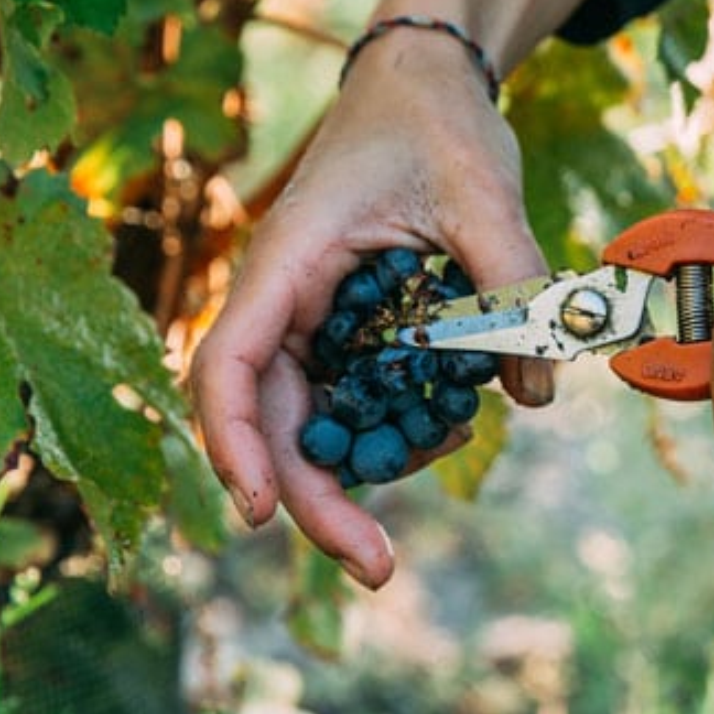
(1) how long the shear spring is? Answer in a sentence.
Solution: Taking its longest dimension, the shear spring measures about 2.7 cm.
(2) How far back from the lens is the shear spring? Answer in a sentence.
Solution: Looking through the camera, the shear spring is about 86.1 cm away.
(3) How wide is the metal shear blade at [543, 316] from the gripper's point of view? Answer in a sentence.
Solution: The real width of the metal shear blade at [543, 316] is roughly 2.7 cm.
